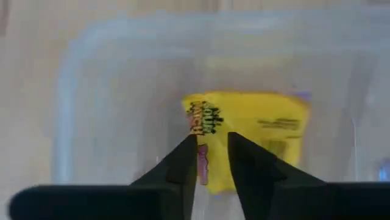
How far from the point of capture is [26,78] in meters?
0.146

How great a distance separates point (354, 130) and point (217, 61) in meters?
0.095

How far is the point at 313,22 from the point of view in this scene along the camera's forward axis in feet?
0.406

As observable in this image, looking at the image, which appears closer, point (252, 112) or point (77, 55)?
point (252, 112)

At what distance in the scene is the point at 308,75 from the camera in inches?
4.88

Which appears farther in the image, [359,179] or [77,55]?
[77,55]

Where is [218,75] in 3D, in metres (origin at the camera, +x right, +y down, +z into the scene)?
(0.016, -0.023, 0.130)

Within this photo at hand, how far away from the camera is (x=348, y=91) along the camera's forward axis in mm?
121

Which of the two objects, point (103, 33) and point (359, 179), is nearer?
point (359, 179)

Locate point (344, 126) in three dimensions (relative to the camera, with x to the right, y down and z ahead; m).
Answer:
(0.092, 0.010, 0.121)

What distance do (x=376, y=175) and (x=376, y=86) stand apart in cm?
5.4

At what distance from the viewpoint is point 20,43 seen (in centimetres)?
14.8

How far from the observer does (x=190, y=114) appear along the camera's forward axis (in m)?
0.117

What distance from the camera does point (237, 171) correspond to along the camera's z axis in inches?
3.45

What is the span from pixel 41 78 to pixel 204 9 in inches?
5.09

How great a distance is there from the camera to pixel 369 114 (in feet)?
0.392

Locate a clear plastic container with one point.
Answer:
[92, 91]

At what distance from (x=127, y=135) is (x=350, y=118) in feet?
0.473
